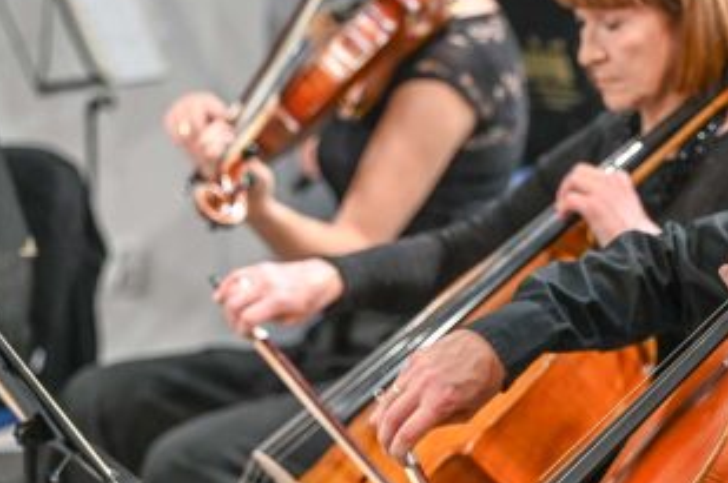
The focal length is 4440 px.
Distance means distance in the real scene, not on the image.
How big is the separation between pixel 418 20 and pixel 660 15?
1142mm

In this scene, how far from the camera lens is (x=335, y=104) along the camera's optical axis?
6.30 metres

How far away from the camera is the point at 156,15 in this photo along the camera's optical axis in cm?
956

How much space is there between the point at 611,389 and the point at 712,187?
1.15 feet

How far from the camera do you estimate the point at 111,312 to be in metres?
9.68

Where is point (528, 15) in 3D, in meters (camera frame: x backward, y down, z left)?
(-7.18, -0.37, -0.27)

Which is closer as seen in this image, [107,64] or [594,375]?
[594,375]

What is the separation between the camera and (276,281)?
5281mm

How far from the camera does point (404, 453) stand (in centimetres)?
402

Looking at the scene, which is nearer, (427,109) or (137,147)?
(427,109)

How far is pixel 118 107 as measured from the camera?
952cm

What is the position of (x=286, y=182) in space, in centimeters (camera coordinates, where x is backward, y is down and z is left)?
(-942, -12, 16)

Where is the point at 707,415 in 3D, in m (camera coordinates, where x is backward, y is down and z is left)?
(-3.78, 0.15, -0.29)

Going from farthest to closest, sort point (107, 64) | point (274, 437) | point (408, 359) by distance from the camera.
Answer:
point (107, 64)
point (274, 437)
point (408, 359)

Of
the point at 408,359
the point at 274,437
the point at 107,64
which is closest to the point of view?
the point at 408,359

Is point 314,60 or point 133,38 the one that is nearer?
point 314,60

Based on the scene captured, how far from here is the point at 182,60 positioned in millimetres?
9550

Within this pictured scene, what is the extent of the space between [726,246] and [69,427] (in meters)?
0.66

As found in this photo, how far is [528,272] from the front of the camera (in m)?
4.98

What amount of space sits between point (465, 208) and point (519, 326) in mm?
2134

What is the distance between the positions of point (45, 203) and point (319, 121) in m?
0.77

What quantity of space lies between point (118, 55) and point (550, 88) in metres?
1.70

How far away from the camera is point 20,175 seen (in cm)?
696
